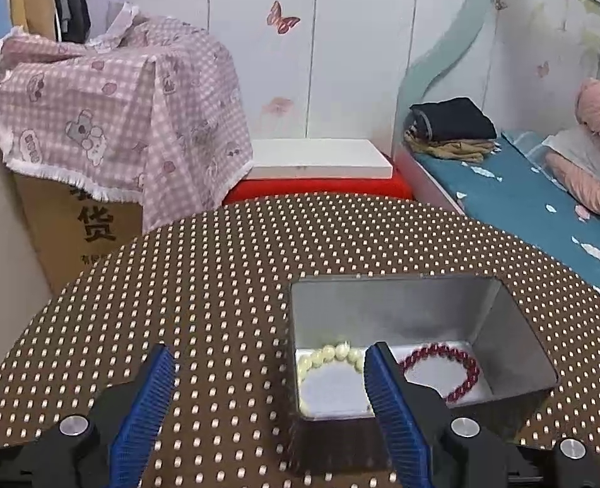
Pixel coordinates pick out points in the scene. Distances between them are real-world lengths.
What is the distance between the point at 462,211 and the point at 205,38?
96.8cm

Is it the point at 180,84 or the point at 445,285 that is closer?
the point at 445,285

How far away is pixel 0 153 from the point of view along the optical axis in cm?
73.0

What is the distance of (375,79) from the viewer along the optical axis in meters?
1.490

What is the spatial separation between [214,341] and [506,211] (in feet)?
3.544

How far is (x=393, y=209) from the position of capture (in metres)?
0.448

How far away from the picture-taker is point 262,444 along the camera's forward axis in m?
0.207

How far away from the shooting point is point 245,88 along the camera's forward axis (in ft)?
4.771

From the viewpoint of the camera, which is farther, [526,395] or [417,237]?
[417,237]

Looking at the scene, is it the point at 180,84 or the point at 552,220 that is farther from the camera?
the point at 552,220

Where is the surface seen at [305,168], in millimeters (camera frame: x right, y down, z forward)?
(19, -264, 1362)

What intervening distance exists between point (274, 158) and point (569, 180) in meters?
1.151

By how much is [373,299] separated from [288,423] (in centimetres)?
9.3

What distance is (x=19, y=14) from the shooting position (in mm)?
713

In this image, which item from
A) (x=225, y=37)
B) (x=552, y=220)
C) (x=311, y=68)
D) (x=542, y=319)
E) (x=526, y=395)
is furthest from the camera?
(x=311, y=68)

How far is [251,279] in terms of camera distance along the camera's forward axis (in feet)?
1.095

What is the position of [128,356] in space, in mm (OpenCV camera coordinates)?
(-123, 81, 254)

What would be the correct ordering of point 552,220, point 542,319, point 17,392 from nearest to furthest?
1. point 17,392
2. point 542,319
3. point 552,220

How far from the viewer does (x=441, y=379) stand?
0.247m

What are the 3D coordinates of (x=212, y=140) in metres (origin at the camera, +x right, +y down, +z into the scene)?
(-0.251, -0.302, 1.089)

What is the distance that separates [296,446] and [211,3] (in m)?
1.504

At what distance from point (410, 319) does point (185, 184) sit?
667mm

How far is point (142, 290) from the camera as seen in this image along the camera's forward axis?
31.3cm
